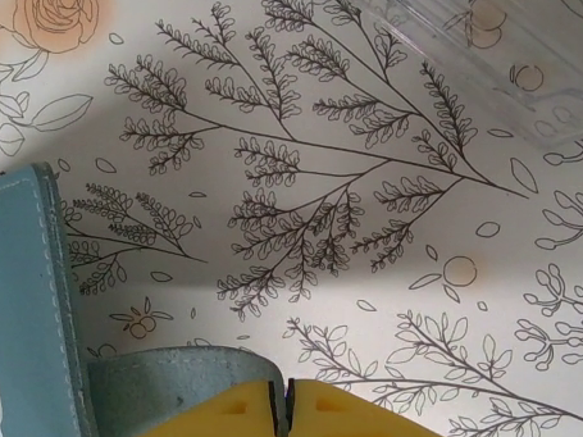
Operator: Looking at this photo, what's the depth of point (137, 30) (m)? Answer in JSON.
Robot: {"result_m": 0.141}
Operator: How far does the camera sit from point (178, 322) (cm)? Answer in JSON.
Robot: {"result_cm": 15.0}
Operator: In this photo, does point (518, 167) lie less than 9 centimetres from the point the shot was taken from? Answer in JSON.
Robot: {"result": false}
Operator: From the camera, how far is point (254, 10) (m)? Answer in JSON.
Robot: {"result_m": 0.138}
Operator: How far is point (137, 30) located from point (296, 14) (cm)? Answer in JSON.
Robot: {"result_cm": 4.6}
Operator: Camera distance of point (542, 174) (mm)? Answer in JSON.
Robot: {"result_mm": 137}
